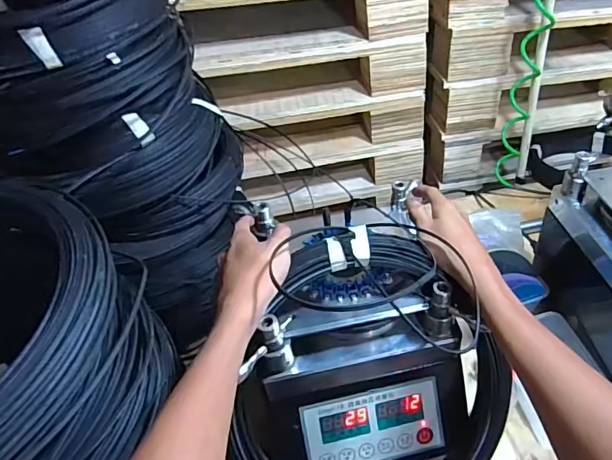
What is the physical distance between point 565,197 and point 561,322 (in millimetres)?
190

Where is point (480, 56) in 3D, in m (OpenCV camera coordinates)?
(0.365, -0.362, 0.903)

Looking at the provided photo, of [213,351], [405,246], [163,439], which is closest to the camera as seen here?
[163,439]

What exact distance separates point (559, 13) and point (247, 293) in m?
0.887

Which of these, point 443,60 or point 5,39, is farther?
point 443,60

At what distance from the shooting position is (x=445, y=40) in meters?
0.908

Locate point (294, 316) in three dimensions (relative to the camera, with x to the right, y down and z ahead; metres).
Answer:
(-0.007, 0.088, 0.497)

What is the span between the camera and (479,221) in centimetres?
72.6

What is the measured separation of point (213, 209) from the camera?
746 mm

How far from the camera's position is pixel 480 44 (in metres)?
0.887

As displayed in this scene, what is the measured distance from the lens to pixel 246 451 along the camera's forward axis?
494 mm

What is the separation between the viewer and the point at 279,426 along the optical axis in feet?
1.708

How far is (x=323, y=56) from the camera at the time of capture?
2.931 feet

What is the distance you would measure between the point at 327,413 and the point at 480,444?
0.169 meters

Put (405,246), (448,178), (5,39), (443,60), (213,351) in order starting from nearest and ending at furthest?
(213,351) → (405,246) → (5,39) → (443,60) → (448,178)

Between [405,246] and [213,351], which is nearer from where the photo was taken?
[213,351]

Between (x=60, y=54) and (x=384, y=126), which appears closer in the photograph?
(x=60, y=54)

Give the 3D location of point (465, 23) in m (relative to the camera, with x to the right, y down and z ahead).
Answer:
(0.316, -0.408, 0.860)

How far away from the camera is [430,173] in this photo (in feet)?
3.864

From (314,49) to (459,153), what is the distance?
41.6 centimetres

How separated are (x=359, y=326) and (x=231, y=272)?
0.472ft

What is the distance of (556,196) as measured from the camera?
2.105 ft

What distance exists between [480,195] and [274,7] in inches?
22.86
